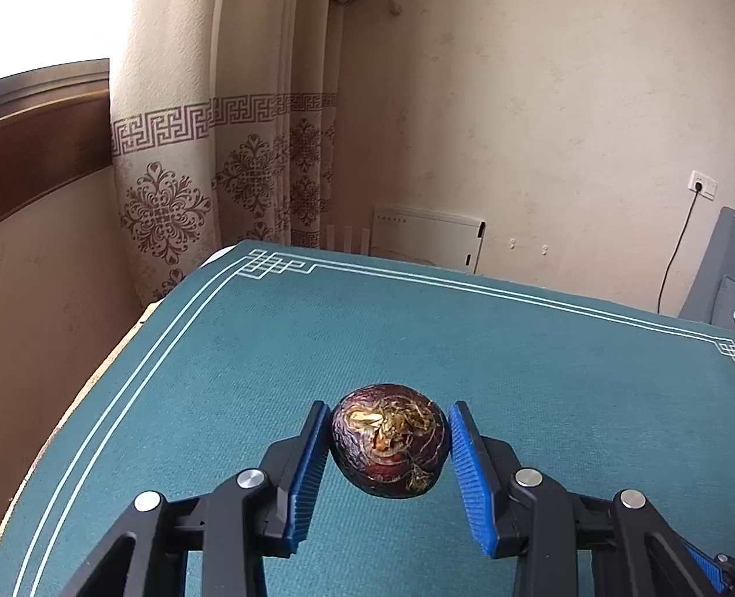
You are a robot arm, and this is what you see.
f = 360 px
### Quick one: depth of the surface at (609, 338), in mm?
Around 319 millimeters.

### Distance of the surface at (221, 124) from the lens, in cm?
50.9 centimeters from the camera.

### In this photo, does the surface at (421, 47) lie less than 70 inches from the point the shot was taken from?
yes

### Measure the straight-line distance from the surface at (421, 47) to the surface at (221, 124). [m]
Straight line: 0.849 meters.

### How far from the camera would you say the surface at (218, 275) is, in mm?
Roughly 347 millimeters from the viewpoint.

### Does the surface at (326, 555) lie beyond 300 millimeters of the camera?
no

